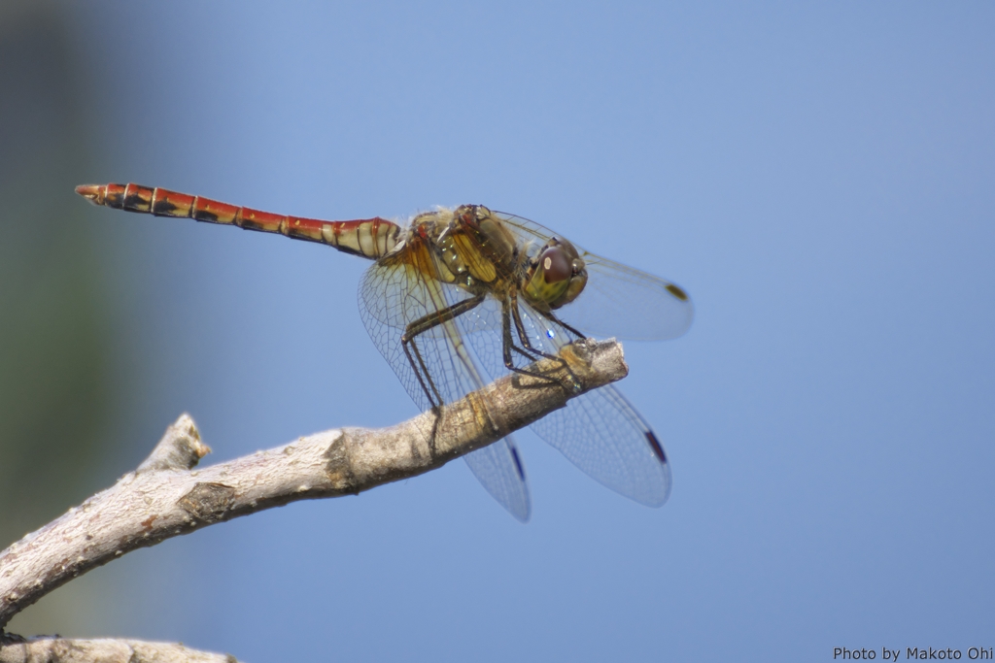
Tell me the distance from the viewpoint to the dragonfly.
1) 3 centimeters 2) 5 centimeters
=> 2
